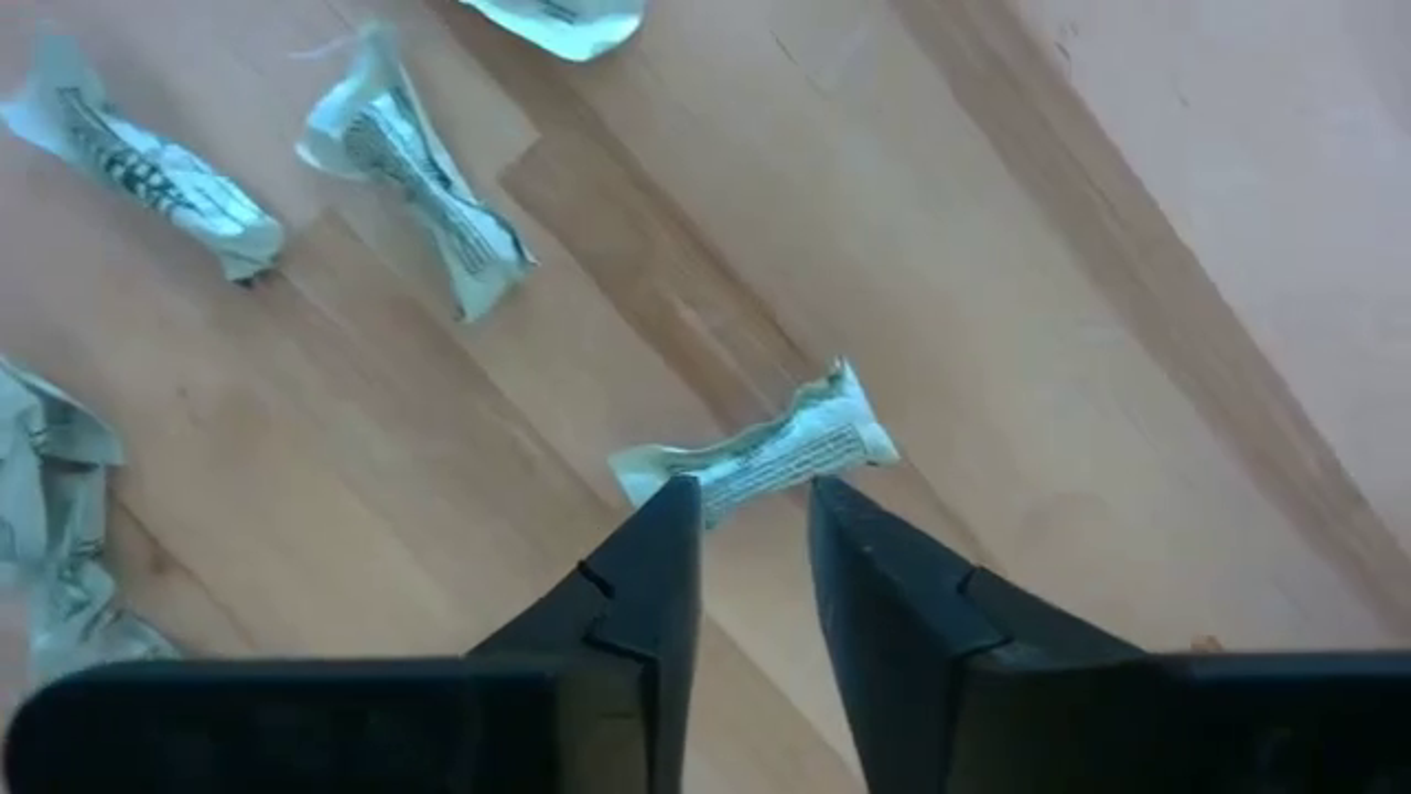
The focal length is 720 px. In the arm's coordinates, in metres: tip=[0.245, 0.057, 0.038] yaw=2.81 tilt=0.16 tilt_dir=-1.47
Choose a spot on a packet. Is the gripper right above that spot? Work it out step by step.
Packet: at (763, 451)
Where the gripper would land: (766, 439)
Error right in the image ≈ 0.000 m
Error up in the image ≈ -0.002 m
Image right, in the arm's axes = (cos(yaw), sin(yaw)) = (cos(2.81), sin(2.81)) = (-0.946, 0.326)
Image up, in the arm's axes = (-sin(yaw), cos(yaw)) = (-0.326, -0.946)
Move = error right × image right + error up × image up = 0.000 × (-0.946, 0.326) + (-0.002) × (-0.326, -0.946) = (0.001, 0.002) m
New position = tip + move = (0.245, 0.057) + (0.001, 0.002) = (0.246, 0.059) m
Distance to move = √(0.001² + 0.002²) = 0.002 m
Lined up (within 0.02 m)? 0.002 < 0.02, so yes
